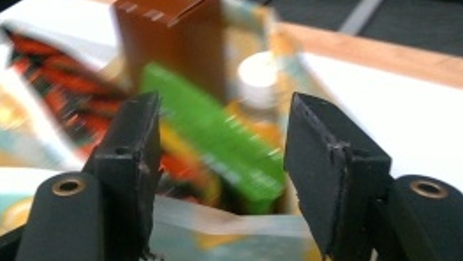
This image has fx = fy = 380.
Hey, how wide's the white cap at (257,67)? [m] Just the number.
0.020
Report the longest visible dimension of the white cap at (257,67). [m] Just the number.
0.032
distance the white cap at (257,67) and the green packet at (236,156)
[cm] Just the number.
5.0
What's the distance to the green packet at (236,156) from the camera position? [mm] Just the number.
200
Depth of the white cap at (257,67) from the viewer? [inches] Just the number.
8.3
